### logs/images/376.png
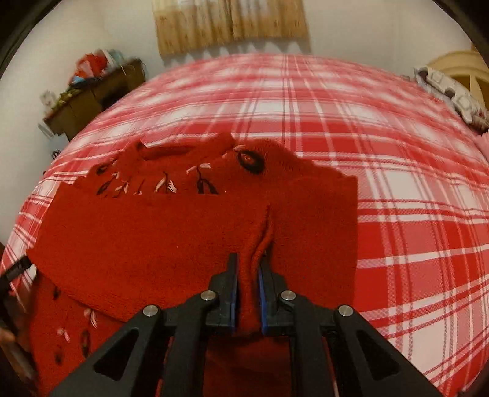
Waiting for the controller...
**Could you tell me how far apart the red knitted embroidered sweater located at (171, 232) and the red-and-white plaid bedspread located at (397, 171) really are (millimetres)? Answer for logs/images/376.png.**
247

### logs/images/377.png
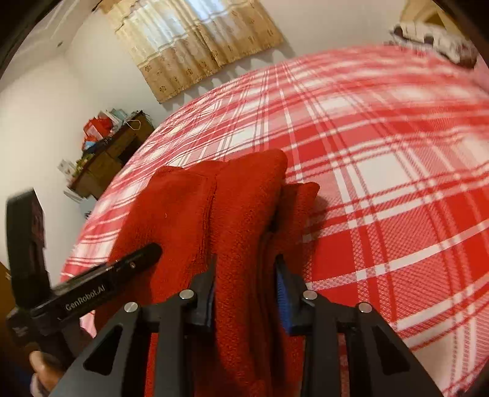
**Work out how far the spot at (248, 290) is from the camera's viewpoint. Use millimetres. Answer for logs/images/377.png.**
87

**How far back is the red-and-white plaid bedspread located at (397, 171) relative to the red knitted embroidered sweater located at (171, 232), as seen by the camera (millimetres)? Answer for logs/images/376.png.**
27

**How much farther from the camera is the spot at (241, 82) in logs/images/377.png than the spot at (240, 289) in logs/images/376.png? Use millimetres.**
574

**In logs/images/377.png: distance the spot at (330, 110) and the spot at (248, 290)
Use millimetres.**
263

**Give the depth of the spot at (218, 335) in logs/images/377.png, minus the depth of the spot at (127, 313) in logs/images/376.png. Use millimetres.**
-30

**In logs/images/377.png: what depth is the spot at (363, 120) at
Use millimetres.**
182

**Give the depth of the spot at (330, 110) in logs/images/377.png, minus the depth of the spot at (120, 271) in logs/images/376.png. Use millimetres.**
107

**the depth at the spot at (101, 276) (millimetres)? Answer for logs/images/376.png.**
117

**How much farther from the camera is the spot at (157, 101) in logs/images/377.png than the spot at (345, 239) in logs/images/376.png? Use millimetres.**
1653

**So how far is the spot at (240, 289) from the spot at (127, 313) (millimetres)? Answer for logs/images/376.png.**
87

